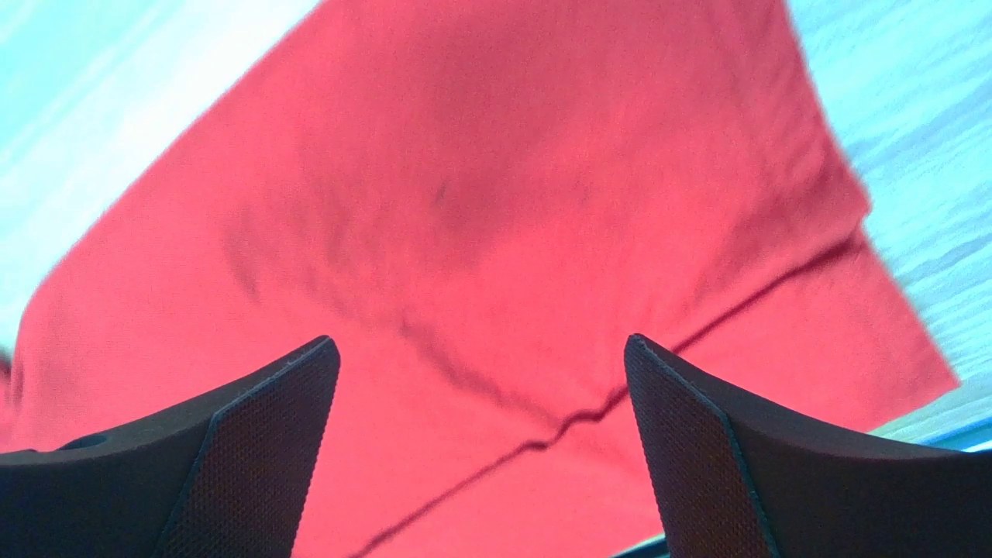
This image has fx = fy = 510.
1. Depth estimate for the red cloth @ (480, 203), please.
21.8 cm
